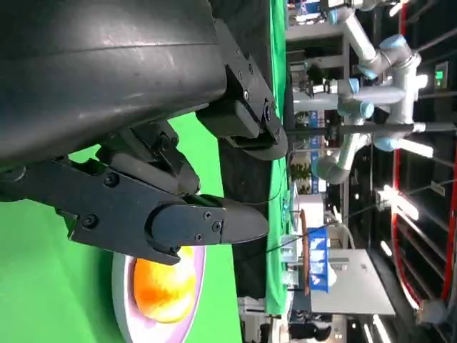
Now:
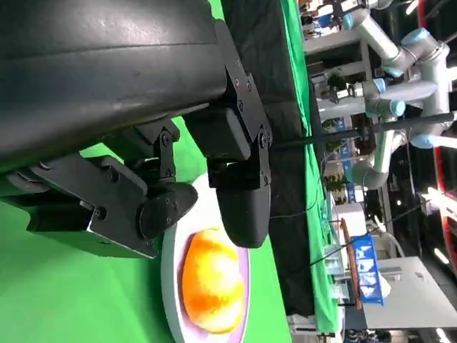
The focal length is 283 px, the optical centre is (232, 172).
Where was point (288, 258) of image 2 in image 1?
[246, 244]
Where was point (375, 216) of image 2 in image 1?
[334, 206]
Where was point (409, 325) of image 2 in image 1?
[349, 311]
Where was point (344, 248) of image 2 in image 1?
[300, 238]
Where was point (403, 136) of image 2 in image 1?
[368, 137]
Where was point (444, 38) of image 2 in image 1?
[419, 46]
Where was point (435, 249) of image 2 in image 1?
[382, 242]
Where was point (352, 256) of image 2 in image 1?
[306, 245]
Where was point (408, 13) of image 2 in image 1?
[391, 14]
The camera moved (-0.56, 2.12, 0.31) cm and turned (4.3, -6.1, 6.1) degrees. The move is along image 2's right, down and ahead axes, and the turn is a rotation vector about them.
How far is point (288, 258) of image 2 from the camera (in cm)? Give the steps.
Same point in image 1: (246, 244)
Lens distortion: small
Corrected for the turn = (246, 244) rotated by (-4.3, 6.1, -6.1) degrees = (286, 265)
Parallax in y = 265 - 258 = 7 px, too small to triangulate
Depth by eye ≈ 96.2 cm
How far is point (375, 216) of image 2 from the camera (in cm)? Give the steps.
Same point in image 1: (334, 206)
Lens distortion: small
Corrected for the turn = (334, 206) rotated by (-4.3, 6.1, -6.1) degrees = (375, 216)
Parallax in x = 375 - 375 = 0 px, too small to triangulate
Depth by eye ≈ 505.2 cm
